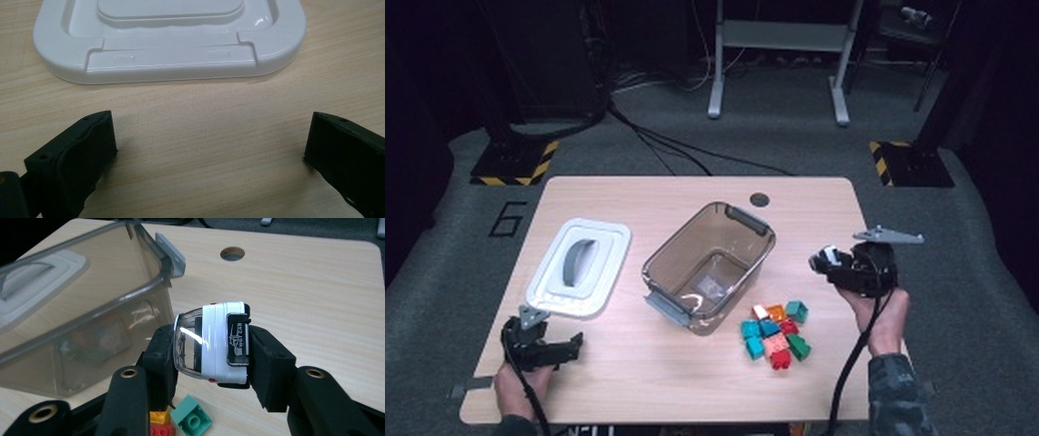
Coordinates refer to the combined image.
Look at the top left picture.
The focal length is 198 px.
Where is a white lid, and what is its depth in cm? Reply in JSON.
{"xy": [167, 38], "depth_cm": 12.1}
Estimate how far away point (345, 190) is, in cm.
6.7
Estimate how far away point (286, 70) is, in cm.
12.1
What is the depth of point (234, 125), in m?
0.105
